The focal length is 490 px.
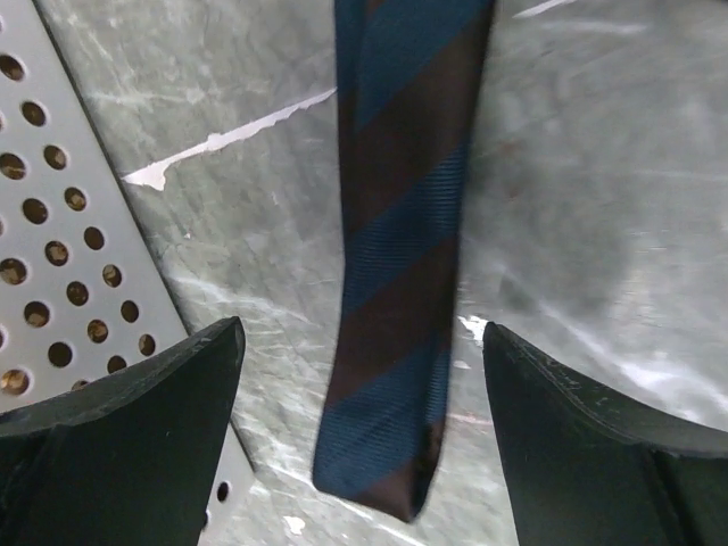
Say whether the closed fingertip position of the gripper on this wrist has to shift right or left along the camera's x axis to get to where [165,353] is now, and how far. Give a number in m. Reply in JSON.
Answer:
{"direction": "left", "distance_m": 0.045}

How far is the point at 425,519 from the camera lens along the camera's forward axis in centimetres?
21.2

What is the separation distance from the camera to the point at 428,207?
0.492 ft

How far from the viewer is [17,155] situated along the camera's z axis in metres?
0.160

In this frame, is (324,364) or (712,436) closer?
(712,436)

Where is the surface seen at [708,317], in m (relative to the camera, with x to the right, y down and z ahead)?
(0.100, 0.013, 0.137)

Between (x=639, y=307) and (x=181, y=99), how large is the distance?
0.541 ft

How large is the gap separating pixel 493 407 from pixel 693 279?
68mm

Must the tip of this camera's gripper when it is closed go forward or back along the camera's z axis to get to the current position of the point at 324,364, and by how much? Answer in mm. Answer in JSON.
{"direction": "forward", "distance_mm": 48}

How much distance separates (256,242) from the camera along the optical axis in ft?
0.608

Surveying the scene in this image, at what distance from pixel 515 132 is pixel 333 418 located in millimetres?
124

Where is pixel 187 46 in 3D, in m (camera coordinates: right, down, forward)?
(-0.058, -0.075, 0.164)

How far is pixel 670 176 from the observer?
0.417ft

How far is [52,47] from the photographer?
17.8cm

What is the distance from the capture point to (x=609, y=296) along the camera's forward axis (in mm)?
145

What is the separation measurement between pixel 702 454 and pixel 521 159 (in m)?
0.106

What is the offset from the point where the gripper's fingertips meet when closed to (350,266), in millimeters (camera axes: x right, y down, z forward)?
(-4, -21, 21)

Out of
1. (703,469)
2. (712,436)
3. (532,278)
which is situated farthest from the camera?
(532,278)

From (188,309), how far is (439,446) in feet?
0.389

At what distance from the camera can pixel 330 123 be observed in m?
0.156

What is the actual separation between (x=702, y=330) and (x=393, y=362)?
97 mm

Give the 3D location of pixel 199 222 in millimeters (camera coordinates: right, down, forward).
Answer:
(-63, -19, 191)

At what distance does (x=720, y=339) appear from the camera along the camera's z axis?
138 millimetres

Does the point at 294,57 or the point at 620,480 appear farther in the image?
the point at 294,57

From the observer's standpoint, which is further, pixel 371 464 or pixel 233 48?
pixel 371 464

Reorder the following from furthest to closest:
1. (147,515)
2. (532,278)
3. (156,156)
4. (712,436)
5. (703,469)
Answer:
(156,156) > (532,278) > (147,515) > (712,436) > (703,469)

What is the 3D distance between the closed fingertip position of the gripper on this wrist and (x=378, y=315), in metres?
0.021
